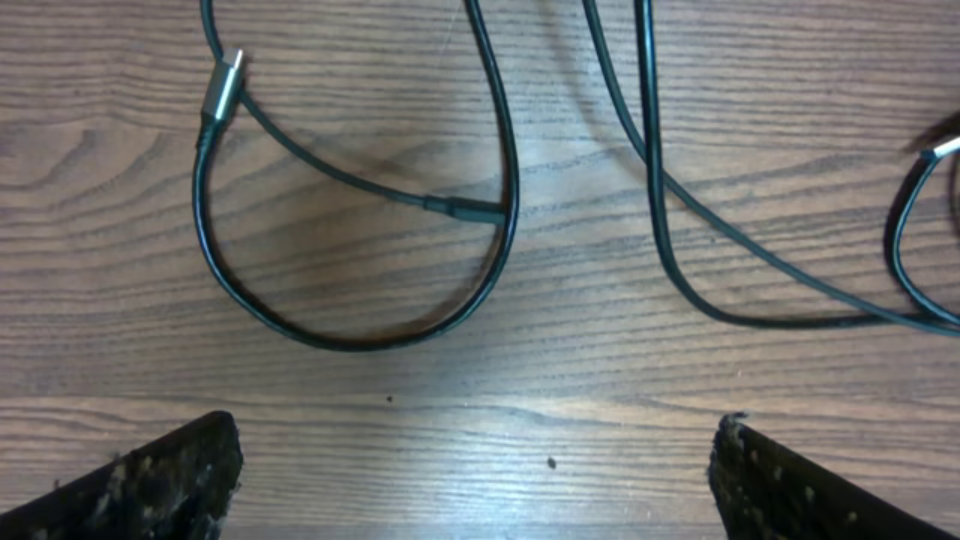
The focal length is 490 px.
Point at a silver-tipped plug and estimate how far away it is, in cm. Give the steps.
Location: (228, 69)
Opposite edges: (215, 118), (235, 49)
Size in pixels = √((235 - 215)² + (118 - 49)²) = 72 px
Physical size ≈ 2.8 cm
Depth = focal length · physical size / size in pixels = 490 · 2.8 / 72 = 19.1 cm
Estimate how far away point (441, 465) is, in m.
0.244
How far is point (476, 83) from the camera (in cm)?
20.5
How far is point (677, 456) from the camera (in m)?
0.249
